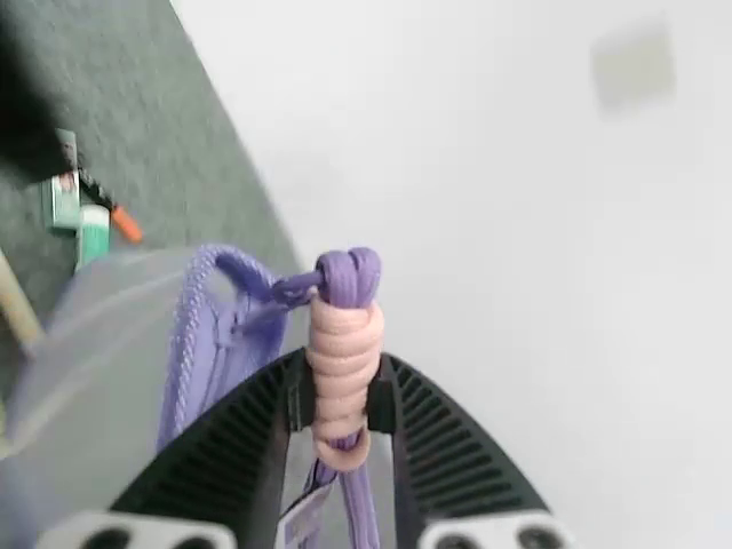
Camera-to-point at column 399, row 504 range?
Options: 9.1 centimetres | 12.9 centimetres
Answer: 9.1 centimetres
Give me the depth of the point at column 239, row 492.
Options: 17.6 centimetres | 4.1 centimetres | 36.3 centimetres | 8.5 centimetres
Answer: 8.5 centimetres
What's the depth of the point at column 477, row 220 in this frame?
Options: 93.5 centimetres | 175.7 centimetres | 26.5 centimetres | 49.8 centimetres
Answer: 49.8 centimetres
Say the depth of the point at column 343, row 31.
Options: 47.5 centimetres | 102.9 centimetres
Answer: 47.5 centimetres
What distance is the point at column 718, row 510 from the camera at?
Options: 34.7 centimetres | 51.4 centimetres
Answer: 51.4 centimetres
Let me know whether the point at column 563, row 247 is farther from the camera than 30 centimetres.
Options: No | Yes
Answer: Yes
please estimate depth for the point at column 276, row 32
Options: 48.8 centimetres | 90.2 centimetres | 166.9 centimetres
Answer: 48.8 centimetres
